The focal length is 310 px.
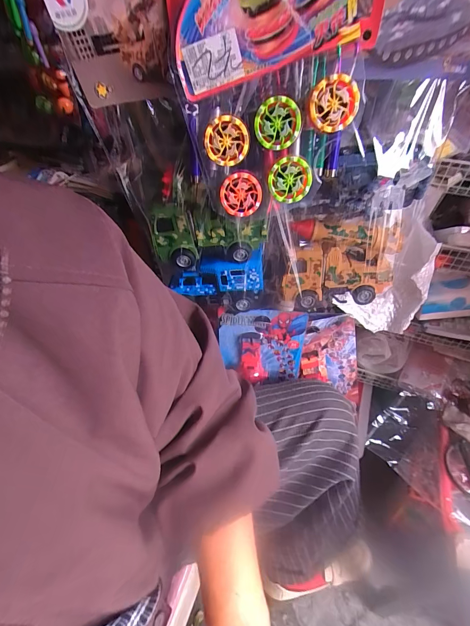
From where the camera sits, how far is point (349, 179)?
33.2 cm

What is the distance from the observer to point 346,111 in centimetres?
27.2

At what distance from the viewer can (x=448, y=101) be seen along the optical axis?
30.6cm

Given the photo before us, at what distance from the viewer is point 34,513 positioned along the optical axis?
5.62 inches

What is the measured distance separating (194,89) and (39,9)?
1.25m

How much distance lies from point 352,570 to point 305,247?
62.6 centimetres

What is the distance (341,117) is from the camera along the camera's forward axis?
276 millimetres

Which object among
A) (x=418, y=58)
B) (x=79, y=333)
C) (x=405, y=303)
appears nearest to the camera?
(x=79, y=333)

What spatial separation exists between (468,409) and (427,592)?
1.102 ft

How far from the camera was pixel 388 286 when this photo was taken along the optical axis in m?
0.42

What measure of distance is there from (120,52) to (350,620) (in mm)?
942

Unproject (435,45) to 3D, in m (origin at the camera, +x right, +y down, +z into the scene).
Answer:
(0.176, -0.235, 0.276)

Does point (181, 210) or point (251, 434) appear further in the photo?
point (181, 210)

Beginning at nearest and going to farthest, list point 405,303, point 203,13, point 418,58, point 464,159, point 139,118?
point 203,13 < point 418,58 < point 139,118 < point 464,159 < point 405,303

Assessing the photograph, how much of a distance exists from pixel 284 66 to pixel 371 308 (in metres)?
0.37

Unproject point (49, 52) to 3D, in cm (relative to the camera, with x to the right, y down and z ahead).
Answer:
(-67.2, -94.1, 113.4)

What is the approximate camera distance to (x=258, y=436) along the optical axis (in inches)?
11.34

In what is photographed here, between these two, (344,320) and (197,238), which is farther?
(344,320)

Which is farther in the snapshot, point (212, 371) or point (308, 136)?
point (308, 136)

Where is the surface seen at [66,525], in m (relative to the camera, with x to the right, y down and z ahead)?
(-0.081, 0.103, 0.151)

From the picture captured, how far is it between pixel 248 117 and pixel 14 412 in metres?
0.31

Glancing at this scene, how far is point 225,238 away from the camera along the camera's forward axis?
0.40m
